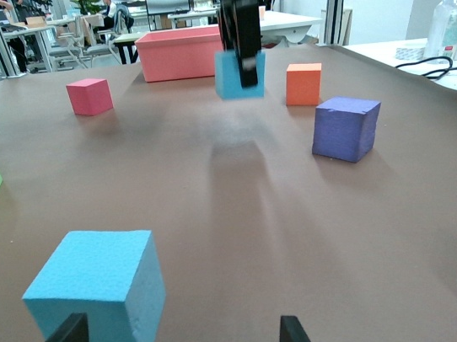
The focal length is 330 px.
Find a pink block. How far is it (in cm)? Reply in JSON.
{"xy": [89, 94], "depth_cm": 65.1}
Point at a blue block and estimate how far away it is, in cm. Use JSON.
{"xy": [100, 274], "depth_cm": 18.5}
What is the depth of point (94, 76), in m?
1.02
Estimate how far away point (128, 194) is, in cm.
38.7
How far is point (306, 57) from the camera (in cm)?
100.9
